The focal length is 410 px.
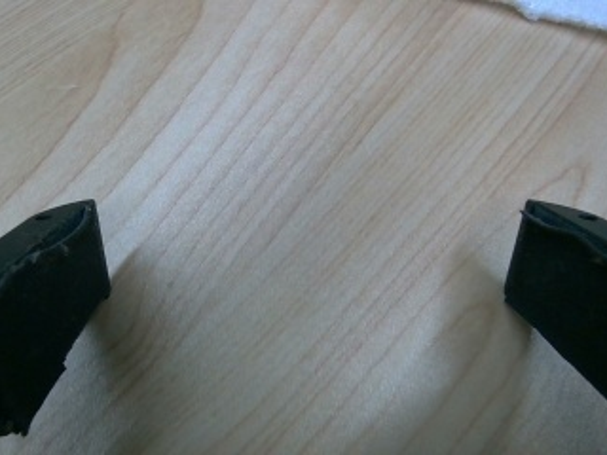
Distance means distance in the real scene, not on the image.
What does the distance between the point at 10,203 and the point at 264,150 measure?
6.6cm

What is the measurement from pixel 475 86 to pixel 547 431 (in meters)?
0.090

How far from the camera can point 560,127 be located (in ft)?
0.388

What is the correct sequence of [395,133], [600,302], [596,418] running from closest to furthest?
[600,302]
[596,418]
[395,133]

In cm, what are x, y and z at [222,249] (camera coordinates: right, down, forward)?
(-2.0, 0.5, 9.8)

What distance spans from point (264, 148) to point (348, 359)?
5.7 centimetres

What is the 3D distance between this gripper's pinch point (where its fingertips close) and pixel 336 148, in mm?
20

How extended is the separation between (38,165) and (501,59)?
5.33 inches

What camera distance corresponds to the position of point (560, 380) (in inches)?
3.63

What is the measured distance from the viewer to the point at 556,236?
2.93 inches

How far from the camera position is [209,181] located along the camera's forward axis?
10.5cm

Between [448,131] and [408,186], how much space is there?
0.071 feet

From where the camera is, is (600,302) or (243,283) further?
(243,283)

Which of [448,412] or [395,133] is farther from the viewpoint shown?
[395,133]

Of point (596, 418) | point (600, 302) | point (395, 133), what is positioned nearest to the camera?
point (600, 302)

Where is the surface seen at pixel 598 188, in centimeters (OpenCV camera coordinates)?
(7.6, -1.0, 11.1)

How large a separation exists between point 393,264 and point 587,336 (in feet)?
0.130

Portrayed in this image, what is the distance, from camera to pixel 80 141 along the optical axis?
10.7cm

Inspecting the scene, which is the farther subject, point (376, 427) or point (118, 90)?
point (118, 90)

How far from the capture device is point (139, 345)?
0.089 meters

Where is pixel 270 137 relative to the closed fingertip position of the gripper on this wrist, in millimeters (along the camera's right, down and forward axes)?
(-7, -20, 4)

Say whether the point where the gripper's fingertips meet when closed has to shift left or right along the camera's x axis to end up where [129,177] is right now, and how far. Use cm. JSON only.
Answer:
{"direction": "left", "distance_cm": 4.3}

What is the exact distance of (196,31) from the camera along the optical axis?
12.4cm

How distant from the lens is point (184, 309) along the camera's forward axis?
3.64 inches

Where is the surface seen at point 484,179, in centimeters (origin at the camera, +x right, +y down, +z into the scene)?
(4.7, -1.3, 11.0)

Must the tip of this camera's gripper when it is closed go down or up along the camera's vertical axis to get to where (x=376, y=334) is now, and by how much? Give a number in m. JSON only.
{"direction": "down", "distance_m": 0.028}

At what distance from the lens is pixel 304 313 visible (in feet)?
0.308
